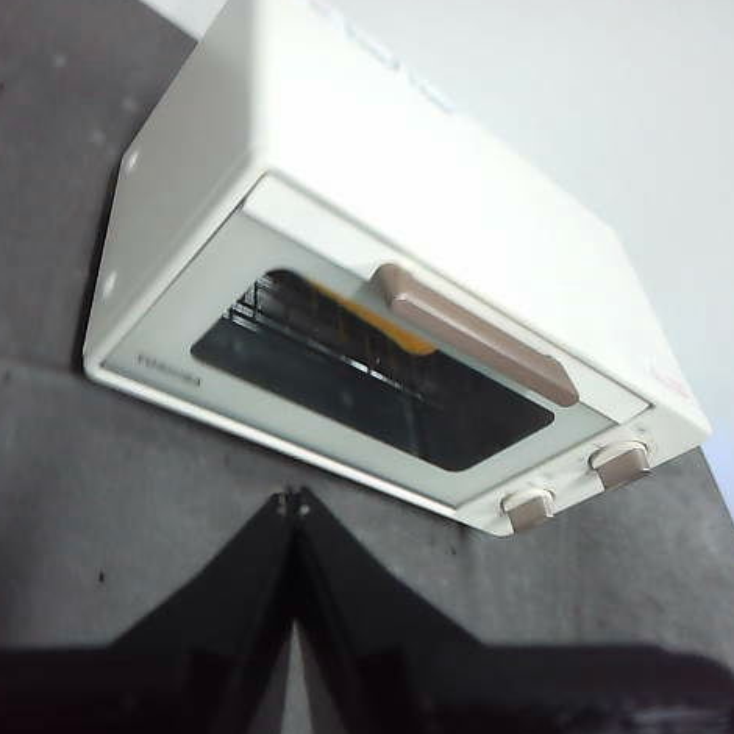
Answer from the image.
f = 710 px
For a straight-on approach to the oven at pixel (406, 180), shift the end effector 0.057 m right and 0.034 m up.
The approach-axis offset between the TCP and the oven at pixel (406, 180) is 0.268 m.
